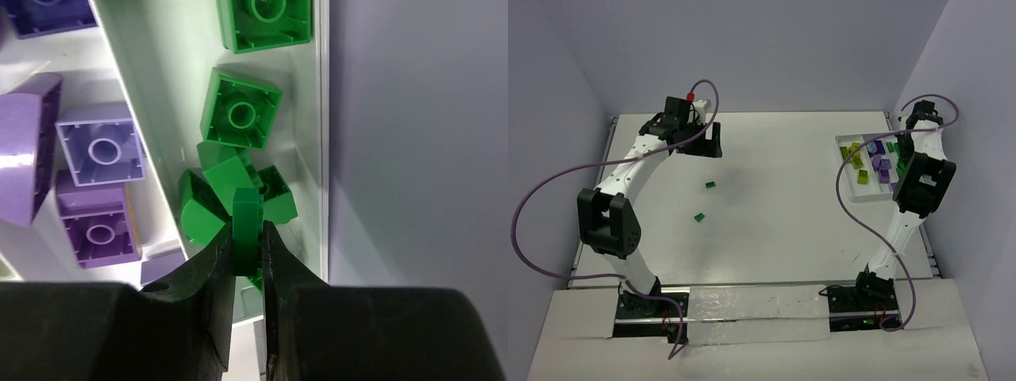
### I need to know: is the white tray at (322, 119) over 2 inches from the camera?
Yes.

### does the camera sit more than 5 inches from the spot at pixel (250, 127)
Yes.

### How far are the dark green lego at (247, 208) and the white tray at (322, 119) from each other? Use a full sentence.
The dark green lego at (247, 208) and the white tray at (322, 119) sit about 2.2 inches from each other.

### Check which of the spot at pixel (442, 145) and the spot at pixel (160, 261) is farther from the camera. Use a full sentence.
Given the spot at pixel (442, 145) and the spot at pixel (160, 261), the farther one from the lens is the spot at pixel (160, 261).

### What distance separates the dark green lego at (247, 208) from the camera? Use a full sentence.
From the viewpoint of this photo, the dark green lego at (247, 208) is 4.9 inches away.

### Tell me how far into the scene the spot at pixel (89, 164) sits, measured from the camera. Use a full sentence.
The image puts the spot at pixel (89, 164) at a depth of 5.7 inches.

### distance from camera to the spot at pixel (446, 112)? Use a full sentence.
Relative to the camera, the spot at pixel (446, 112) sits at a depth of 3.3 inches.

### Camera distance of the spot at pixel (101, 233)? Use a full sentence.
Relative to the camera, the spot at pixel (101, 233) sits at a depth of 6.5 inches.

